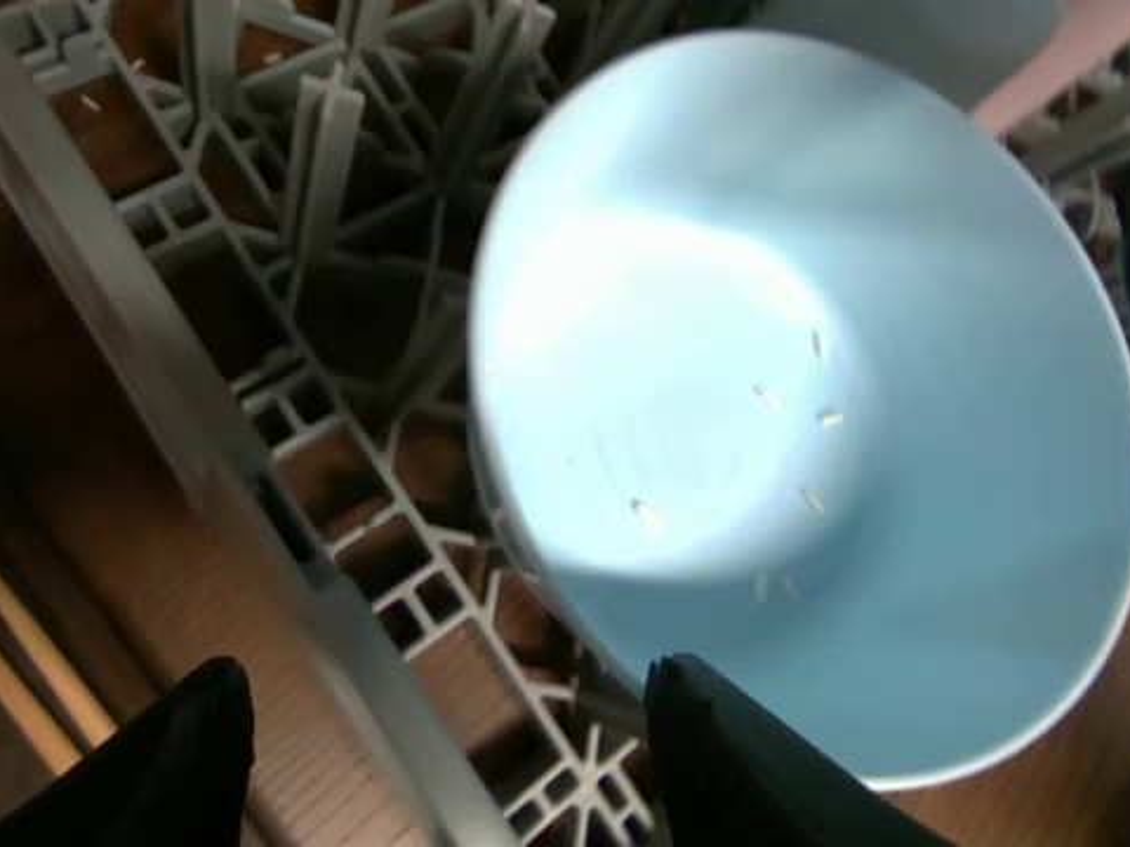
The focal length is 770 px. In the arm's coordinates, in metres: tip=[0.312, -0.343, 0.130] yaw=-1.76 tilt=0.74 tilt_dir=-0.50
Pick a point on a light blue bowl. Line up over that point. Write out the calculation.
Light blue bowl: at (811, 412)
Where the gripper would land: (388, 672)
Error right in the image ≈ 0.088 m
Error up in the image ≈ 0.051 m
Image right, in the arm's axes = (cos(yaw), sin(yaw)) = (cos(-1.76), sin(-1.76)) = (-0.188, -0.982)
Image up, in the arm's axes = (-sin(yaw), cos(yaw)) = (0.982, -0.188)
Move = error right * image right + error up * image up = 0.088 * (-0.188, -0.982) + 0.051 * (0.982, -0.188) = (0.034, -0.096) m
Goal = tip + move = (0.312, -0.343) + (0.034, -0.096) = (0.346, -0.439) m
Distance to move = sqrt(0.034^2 + (-0.096)^2) = 0.102 m
Lined up to begin with (within 0.02 m)? 0.102 >= 0.02, so no
